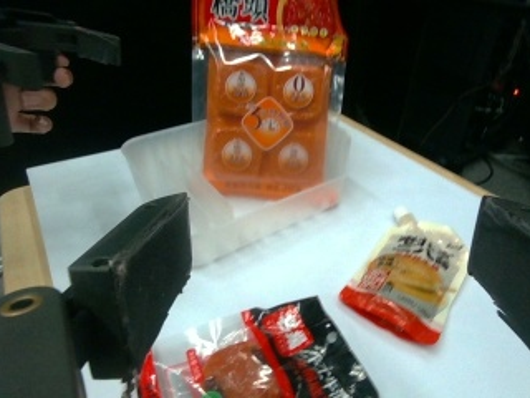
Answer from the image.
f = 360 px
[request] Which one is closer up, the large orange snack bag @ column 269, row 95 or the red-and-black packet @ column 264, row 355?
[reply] red-and-black packet
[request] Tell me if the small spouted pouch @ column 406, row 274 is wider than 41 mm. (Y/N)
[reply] Y.
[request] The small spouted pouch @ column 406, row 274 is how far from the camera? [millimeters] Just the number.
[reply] 346
